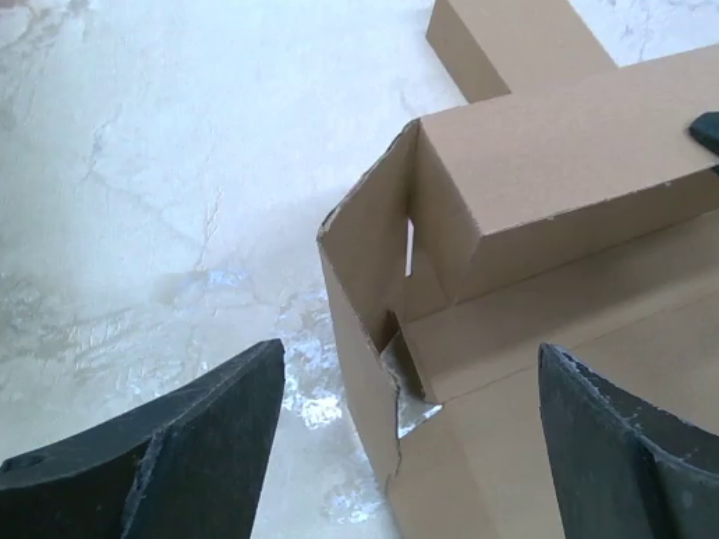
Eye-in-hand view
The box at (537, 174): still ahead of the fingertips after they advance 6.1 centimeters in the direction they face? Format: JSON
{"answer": true}
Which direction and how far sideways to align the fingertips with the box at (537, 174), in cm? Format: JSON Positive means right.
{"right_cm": 4.7}
